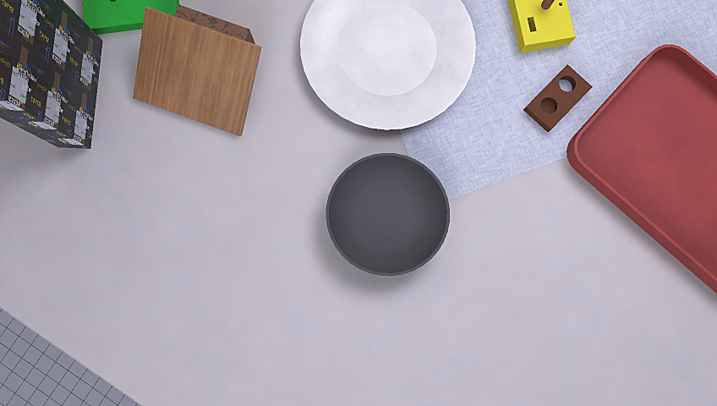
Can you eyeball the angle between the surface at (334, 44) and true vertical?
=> About 69°.
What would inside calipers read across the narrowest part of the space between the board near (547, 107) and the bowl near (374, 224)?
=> About 13.3 centimetres.
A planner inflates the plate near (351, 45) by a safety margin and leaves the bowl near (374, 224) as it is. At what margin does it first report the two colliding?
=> About 3.4 centimetres.
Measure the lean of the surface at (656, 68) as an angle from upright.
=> About 90°.
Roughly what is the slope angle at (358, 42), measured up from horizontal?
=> About 0°.
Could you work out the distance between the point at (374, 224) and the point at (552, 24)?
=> About 29.7 centimetres.
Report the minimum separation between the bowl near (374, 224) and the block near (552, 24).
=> About 17.8 centimetres.
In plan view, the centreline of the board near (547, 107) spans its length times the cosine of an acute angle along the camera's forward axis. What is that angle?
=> About 43°.
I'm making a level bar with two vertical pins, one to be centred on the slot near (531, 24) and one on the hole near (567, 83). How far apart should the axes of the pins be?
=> About 7.6 centimetres.
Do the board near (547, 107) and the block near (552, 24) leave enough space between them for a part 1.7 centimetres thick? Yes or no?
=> Yes.
